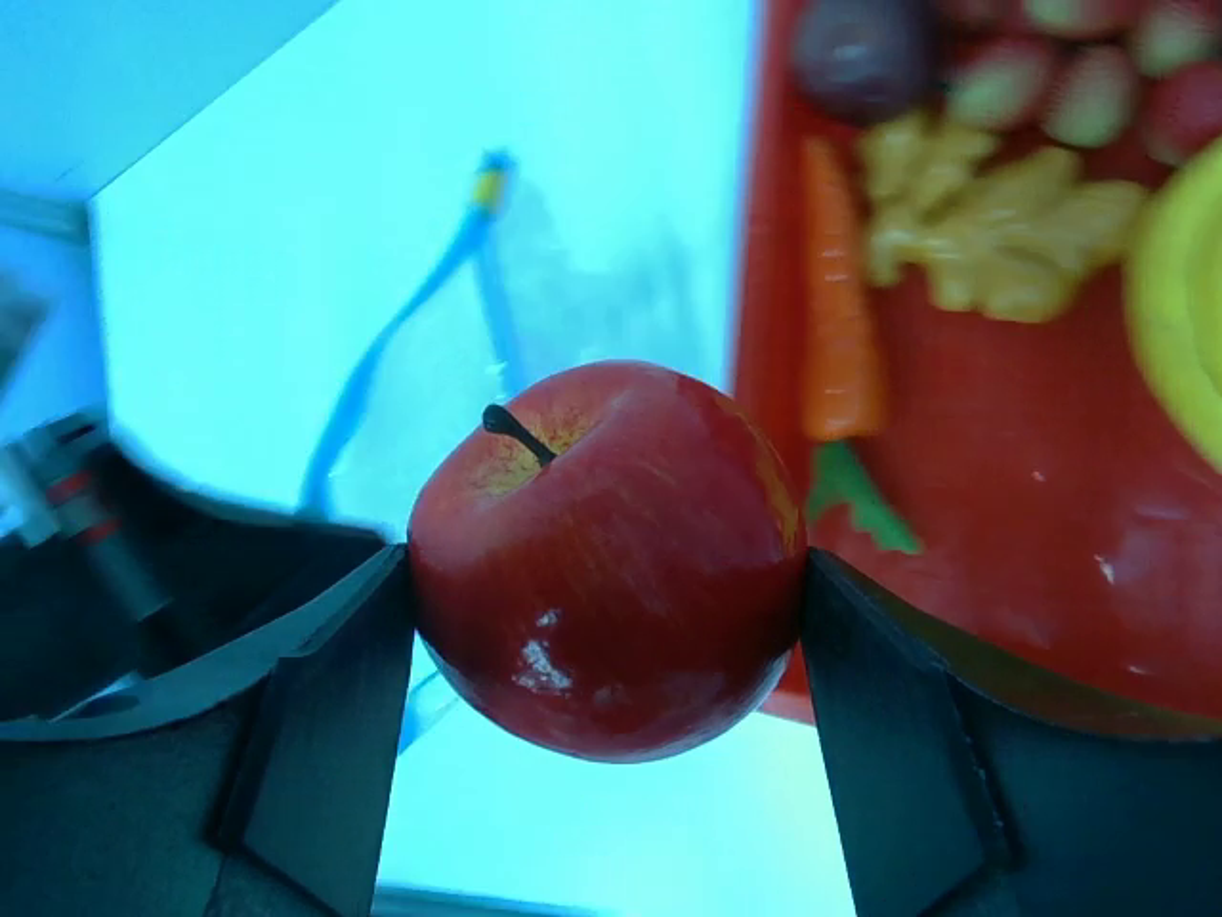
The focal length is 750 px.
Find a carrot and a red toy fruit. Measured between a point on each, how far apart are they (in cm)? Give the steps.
Carrot: pixel (842, 362), depth: about 34.9 cm
Red toy fruit: pixel (608, 583), depth: about 11.1 cm
Gap in the image plane: about 12.5 cm
Depth gap = 34.9 - 11.1 = 23.8 cm
Straight-line distance = sqrt(gap in the image plane^2 + depth gap^2) = sqrt(12.5^2 + 23.8^2) = 26.9 cm
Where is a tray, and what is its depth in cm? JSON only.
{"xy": [1062, 507], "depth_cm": 33.5}
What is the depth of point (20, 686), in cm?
20.5
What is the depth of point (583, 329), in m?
0.476
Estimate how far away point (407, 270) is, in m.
0.559
